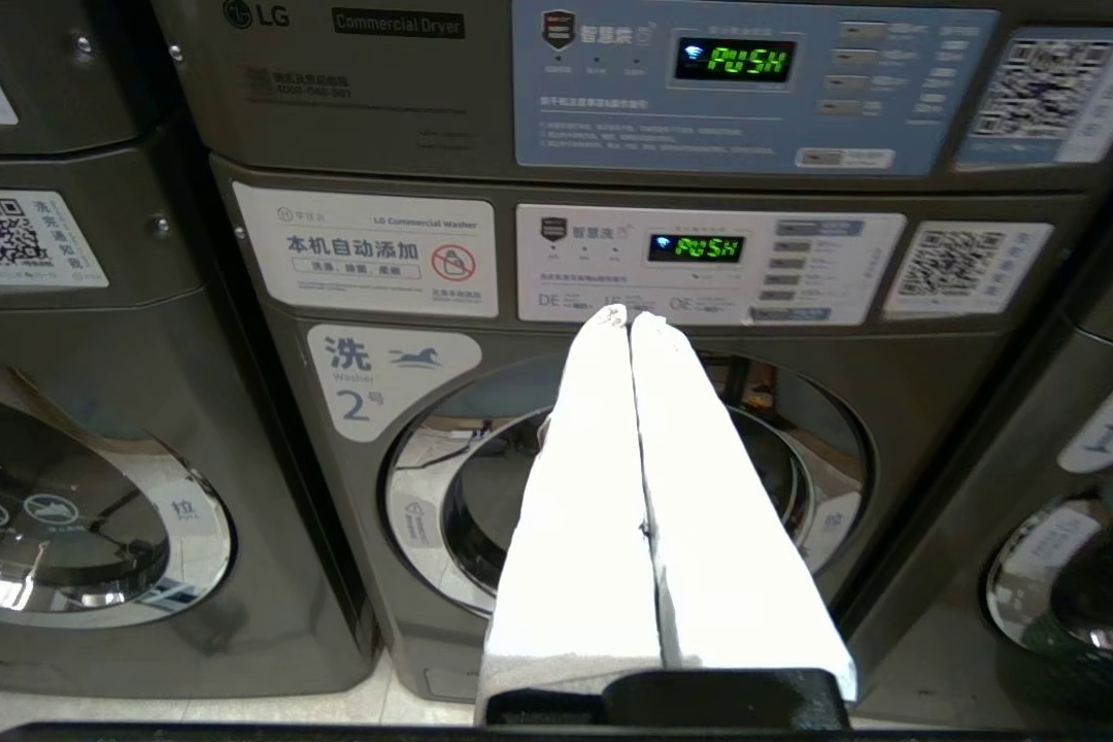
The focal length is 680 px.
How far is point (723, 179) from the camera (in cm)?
46.3
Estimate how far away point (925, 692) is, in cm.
106.3
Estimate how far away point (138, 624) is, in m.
0.930
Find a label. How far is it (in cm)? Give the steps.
Position in the image: (371, 254)
Edges: (251, 243), (495, 261)
Span in the image = sqrt((495 - 251)**2 + (261 - 243)**2) = 245 px
Physical span ~ 18.8 cm
Depth = focal length * physical span / span in the image = 680 * 18.8 / 245 = 52.2 cm
